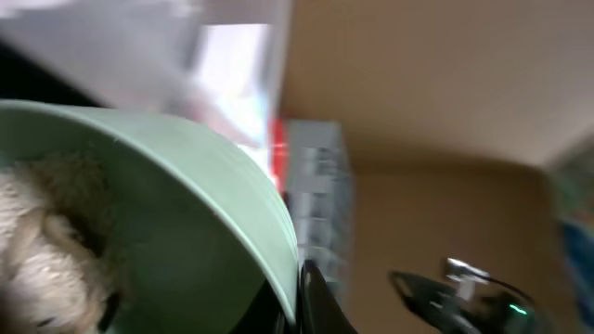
distance camera to the spot at pixel column 131, row 48: 23.4 cm
the spot at pixel column 528, row 250 distance from lens: 83.8 cm
the spot at pixel column 528, row 250 distance from the spot at pixel column 31, row 27: 108.6 cm
farthest of the spot at pixel column 316, row 53 and the spot at pixel column 380, row 221: the spot at pixel column 380, row 221
the spot at pixel column 502, row 243 z-depth: 86.1 cm
the spot at pixel column 507, row 65 camera depth: 58.3 cm
